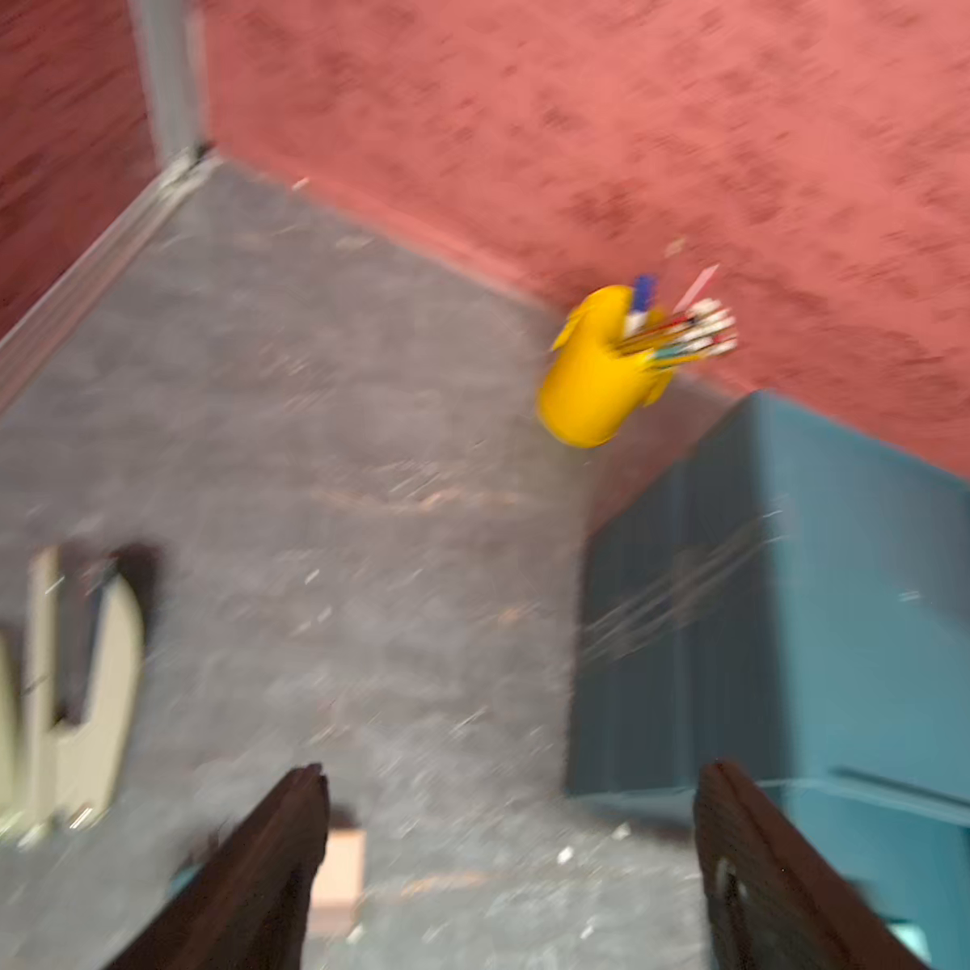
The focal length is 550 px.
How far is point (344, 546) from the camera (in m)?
0.426
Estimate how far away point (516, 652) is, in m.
0.436
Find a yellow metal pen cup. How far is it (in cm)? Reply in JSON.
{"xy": [600, 381], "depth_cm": 48.9}
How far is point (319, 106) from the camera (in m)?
0.542
